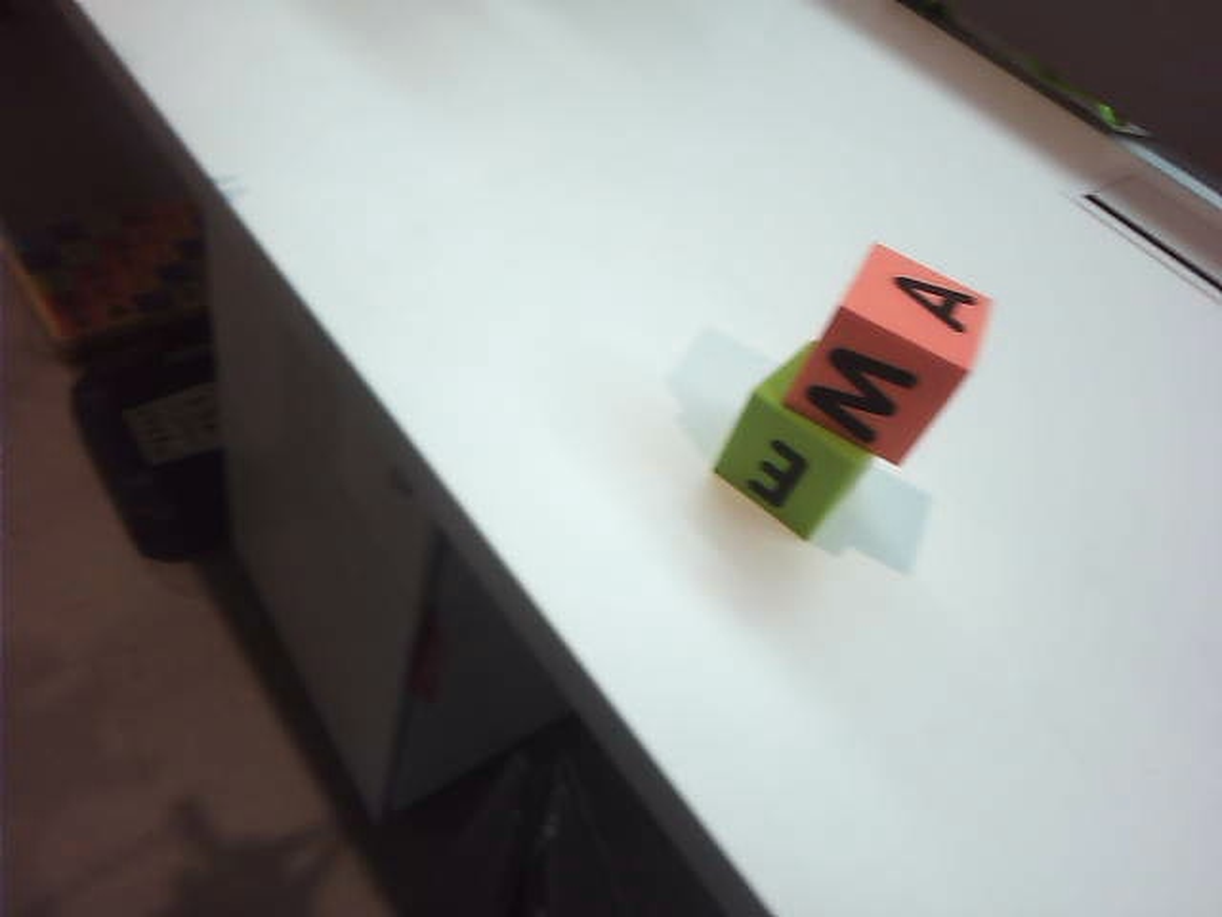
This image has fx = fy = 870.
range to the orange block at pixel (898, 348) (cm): 29
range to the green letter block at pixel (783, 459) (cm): 34
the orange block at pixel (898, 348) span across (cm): 5
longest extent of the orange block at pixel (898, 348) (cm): 7
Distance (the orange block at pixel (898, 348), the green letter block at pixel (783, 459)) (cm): 7
